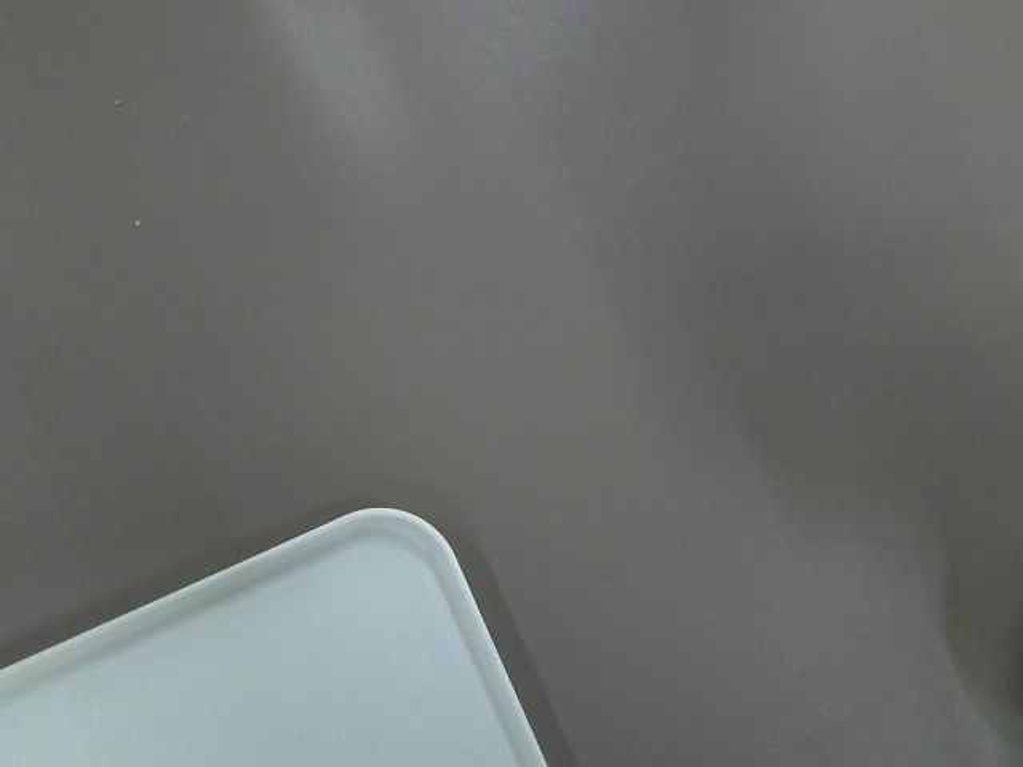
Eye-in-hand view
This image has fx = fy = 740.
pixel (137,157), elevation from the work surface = 0.0 centimetres
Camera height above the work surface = 33.0 centimetres
